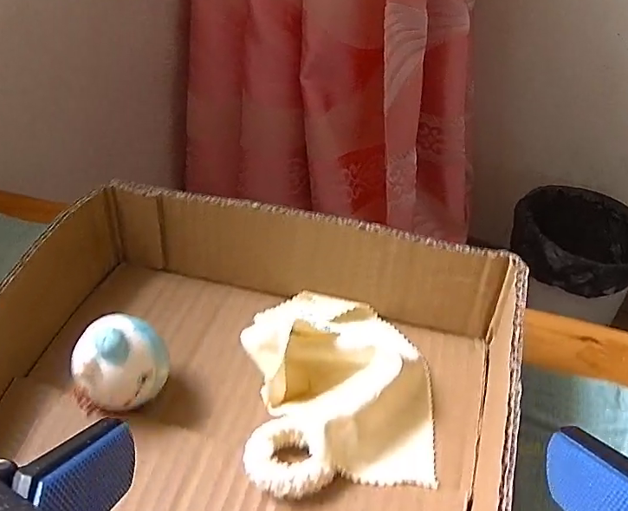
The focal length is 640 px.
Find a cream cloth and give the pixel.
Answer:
[357, 378]

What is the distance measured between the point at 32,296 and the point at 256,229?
13.4 cm

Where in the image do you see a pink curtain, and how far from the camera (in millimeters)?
[339,31], 736 millimeters

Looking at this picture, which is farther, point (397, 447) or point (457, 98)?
point (457, 98)

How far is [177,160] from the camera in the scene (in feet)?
2.866

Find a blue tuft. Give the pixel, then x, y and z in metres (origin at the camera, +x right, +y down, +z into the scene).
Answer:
(113, 346), at (-0.093, 0.041, 0.285)

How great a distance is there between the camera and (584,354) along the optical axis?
0.389 metres

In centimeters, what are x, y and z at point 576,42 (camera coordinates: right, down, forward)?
(45.1, -37.4, 101.1)

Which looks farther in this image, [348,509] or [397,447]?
[397,447]

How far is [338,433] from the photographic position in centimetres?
28.6

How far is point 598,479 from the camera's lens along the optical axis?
0.103 metres

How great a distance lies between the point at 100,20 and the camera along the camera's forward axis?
61.5 cm

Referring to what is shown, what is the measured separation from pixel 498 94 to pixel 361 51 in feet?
1.471

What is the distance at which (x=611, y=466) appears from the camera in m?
0.101

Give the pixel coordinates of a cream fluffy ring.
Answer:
[289, 458]

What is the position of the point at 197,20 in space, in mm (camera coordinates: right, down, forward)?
(-146, -292, 759)

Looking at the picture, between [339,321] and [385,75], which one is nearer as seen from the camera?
[339,321]

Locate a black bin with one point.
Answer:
(582, 239)

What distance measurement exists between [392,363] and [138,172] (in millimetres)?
559

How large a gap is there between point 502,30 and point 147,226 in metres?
0.863

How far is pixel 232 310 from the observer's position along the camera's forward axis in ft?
1.269

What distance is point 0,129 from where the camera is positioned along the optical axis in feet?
1.694

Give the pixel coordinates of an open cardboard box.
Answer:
(500, 413)
